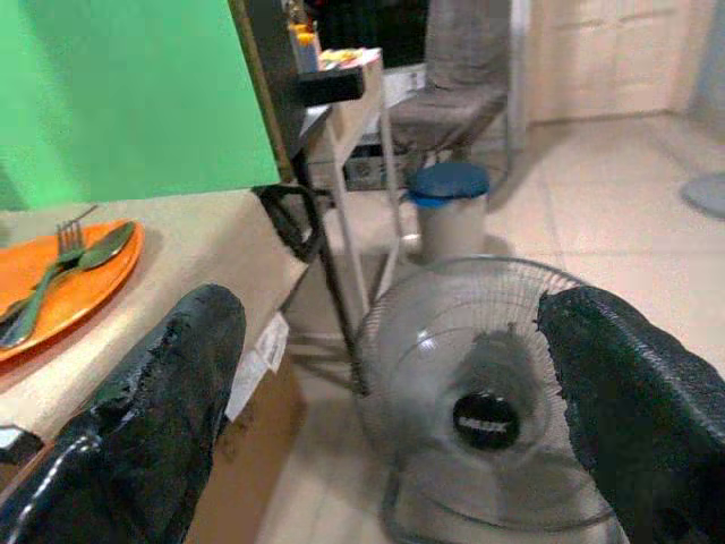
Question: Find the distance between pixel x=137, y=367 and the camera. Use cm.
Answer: approx. 6.7 centimetres

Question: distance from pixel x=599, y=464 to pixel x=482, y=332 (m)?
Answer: approx. 0.622 metres

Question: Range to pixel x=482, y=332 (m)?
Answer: approx. 0.684 metres

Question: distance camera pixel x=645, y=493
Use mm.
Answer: approx. 69 millimetres

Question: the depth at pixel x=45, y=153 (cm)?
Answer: approx. 56.0 centimetres

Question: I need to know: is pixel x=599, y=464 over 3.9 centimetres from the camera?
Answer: yes

